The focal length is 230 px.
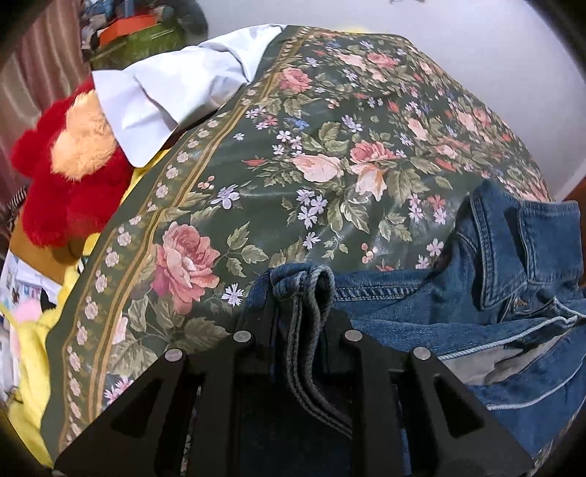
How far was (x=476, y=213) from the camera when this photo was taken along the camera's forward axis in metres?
0.13

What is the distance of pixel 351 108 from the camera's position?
24.9 cm

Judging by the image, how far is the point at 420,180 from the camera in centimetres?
17.4

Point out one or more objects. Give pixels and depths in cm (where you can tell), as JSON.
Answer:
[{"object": "red plush toy", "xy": [66, 176]}, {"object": "white shirt", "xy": [176, 88], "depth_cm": 22.8}, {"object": "dark green floral bedspread", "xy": [330, 146], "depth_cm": 22.2}, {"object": "blue denim jacket", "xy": [505, 271]}]

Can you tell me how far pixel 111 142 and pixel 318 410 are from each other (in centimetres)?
30.8

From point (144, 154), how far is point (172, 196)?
117mm

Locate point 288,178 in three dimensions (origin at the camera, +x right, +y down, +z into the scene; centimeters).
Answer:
(-0.4, -4.4, 16.9)

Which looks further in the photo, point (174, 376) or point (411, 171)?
point (411, 171)

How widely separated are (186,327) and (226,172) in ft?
0.39

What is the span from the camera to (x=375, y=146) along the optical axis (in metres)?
0.23

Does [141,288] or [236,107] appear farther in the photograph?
[236,107]

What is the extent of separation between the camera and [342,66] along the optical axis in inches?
11.02

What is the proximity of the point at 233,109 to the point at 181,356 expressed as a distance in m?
0.24

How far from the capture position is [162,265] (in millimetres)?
123

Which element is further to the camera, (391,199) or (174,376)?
(391,199)

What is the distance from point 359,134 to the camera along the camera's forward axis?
0.780 ft

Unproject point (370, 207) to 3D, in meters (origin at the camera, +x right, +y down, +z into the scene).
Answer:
(0.061, -0.023, 0.171)

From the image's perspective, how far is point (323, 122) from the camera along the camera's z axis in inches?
9.07
